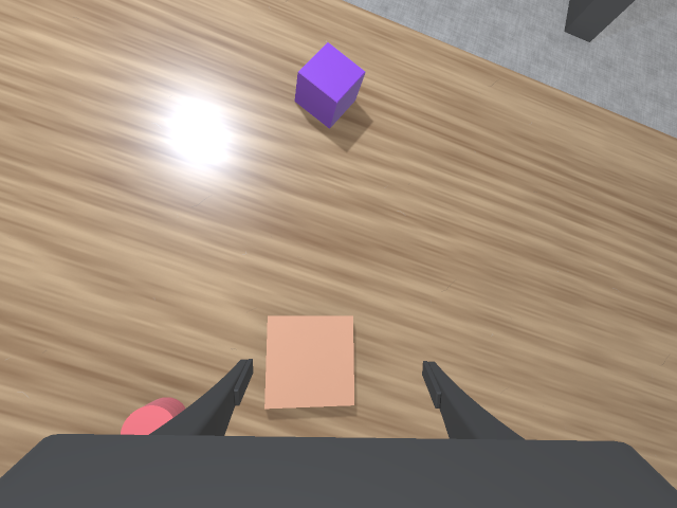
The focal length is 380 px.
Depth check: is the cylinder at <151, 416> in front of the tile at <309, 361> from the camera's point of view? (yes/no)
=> Yes
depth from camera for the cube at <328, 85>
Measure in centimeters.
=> Relative to the camera, the cube at <328, 85> sits at a depth of 22.7 centimeters.
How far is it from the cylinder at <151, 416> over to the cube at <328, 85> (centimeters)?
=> The vector from the cylinder at <151, 416> to the cube at <328, 85> has a length of 19.9 centimeters.
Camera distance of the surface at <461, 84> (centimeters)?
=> The distance from the camera to the surface at <461, 84> is 28.2 centimeters.
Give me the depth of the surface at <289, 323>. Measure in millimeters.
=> In camera coordinates, the surface at <289, 323> has a depth of 214 millimeters.
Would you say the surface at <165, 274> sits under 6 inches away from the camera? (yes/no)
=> No
